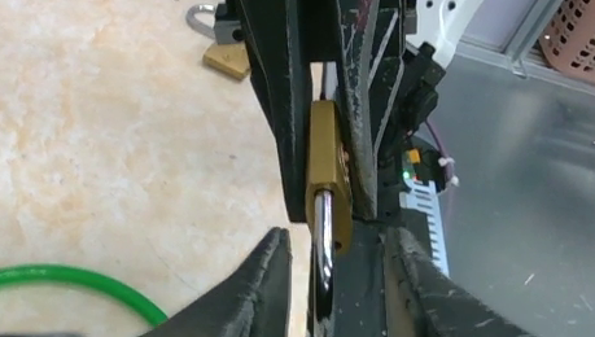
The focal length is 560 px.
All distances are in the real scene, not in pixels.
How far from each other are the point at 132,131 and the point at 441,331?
0.504 metres

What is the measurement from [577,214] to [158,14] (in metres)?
0.551

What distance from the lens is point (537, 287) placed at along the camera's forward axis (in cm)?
54.3

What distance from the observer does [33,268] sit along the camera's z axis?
0.420 m

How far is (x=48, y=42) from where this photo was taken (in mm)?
601

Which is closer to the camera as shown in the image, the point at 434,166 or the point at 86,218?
the point at 86,218

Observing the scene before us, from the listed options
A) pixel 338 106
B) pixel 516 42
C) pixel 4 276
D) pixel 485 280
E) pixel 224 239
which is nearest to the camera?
pixel 338 106

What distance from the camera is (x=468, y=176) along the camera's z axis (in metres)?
0.630

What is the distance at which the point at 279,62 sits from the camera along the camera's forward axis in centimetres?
15.9

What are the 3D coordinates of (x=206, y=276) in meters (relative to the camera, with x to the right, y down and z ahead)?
(-0.073, 0.088, 0.463)

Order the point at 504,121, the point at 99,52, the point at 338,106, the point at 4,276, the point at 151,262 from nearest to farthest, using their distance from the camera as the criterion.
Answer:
the point at 338,106, the point at 4,276, the point at 151,262, the point at 99,52, the point at 504,121

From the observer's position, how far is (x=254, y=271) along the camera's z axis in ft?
0.363

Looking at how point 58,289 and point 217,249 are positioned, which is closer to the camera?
point 58,289

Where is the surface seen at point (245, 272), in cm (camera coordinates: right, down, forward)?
(-1.0, 2.0, 11.0)

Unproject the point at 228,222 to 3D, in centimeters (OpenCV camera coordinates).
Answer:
(-6.0, 4.8, 50.5)

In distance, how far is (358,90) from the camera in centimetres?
15.8

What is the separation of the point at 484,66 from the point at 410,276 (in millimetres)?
769

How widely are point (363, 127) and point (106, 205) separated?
14.62 inches

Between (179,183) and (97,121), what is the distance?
0.103 meters

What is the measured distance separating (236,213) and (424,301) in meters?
0.428

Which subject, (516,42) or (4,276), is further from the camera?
(516,42)

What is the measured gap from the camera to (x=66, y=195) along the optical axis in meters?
0.480

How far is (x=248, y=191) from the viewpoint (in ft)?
1.756
